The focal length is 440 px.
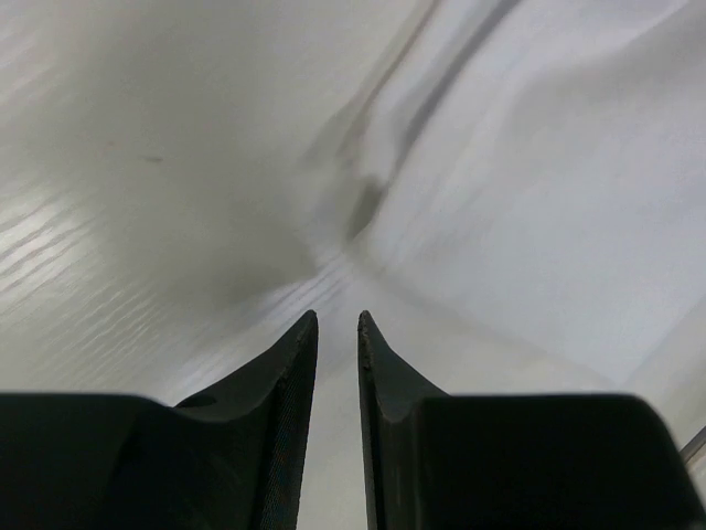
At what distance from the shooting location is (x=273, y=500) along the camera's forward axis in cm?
6.9

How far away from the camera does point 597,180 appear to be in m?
0.208

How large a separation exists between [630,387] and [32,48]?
349 mm

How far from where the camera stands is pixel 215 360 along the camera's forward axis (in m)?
0.164

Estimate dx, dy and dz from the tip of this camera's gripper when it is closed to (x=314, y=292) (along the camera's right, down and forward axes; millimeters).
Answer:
(-9, -8, 21)

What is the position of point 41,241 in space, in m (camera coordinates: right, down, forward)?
(-0.094, -0.008, 0.129)

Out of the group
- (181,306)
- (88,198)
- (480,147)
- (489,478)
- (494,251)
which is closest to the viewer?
(489,478)

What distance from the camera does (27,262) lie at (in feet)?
0.425

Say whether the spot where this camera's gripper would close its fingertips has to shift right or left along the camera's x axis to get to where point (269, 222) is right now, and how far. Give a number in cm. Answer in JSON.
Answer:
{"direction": "left", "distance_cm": 2.4}

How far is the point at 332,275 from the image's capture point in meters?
0.171

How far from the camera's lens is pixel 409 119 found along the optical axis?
161 millimetres

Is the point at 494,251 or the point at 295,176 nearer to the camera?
the point at 295,176

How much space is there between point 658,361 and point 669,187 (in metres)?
0.126

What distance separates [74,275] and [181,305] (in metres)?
0.034

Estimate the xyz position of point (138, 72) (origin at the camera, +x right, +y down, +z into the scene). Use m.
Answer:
(-0.062, -0.057, 0.124)

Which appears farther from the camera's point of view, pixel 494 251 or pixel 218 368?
pixel 494 251

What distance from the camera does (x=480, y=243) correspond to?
19.3cm

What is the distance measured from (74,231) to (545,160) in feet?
0.606

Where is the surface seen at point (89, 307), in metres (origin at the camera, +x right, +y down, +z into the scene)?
(-0.086, 0.013, 0.141)

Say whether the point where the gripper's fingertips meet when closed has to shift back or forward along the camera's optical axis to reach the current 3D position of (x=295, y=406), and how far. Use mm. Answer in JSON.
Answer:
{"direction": "back", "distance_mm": 61}

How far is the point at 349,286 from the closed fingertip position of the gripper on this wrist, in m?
0.028

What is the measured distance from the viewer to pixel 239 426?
0.162 ft

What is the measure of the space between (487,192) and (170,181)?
125mm

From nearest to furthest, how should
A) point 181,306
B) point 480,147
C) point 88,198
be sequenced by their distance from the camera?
1. point 88,198
2. point 181,306
3. point 480,147

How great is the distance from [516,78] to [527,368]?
5.86 inches

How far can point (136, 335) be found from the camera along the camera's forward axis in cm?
15.0

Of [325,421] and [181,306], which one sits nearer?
[181,306]
